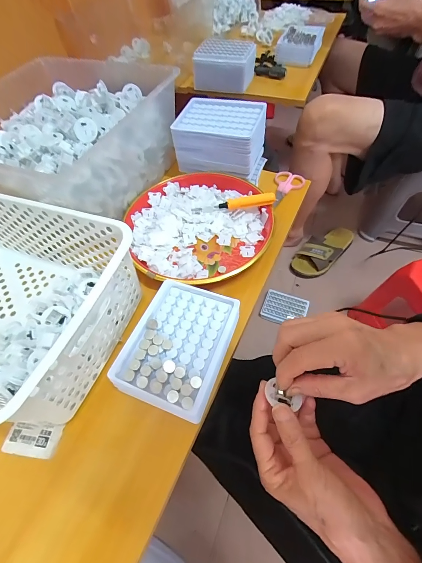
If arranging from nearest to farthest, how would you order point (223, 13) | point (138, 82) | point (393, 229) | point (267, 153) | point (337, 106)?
point (138, 82) < point (337, 106) < point (223, 13) < point (393, 229) < point (267, 153)

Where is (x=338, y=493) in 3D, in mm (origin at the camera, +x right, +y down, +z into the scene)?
(93, 154, 207)

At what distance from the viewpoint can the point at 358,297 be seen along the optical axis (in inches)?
35.50

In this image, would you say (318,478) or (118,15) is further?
(118,15)

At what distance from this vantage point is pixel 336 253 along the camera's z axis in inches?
39.02

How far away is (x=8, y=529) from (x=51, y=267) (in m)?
0.30

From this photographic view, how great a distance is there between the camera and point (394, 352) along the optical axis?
22.9cm

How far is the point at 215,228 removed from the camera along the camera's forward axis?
1.399 ft

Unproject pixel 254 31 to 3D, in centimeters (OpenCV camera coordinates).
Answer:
(12.5, -71.9, 81.9)

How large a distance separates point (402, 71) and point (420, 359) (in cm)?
104.3

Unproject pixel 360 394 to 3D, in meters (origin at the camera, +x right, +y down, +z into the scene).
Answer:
(0.121, 0.091, 0.229)

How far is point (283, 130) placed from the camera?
1.46 m

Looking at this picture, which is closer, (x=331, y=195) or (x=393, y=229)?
(x=393, y=229)

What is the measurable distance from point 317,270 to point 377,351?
0.77m

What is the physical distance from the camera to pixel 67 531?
25.0cm

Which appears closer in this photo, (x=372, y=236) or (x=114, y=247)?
(x=114, y=247)

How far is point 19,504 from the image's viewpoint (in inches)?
10.33

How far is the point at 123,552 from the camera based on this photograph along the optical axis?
241 mm

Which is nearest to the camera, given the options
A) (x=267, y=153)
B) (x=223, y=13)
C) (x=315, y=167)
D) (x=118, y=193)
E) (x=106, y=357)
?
(x=106, y=357)

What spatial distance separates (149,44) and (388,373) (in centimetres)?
104.4

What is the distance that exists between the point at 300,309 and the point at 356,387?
0.66 meters

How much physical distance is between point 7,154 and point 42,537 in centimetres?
46.9

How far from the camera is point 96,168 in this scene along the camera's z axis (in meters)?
0.38
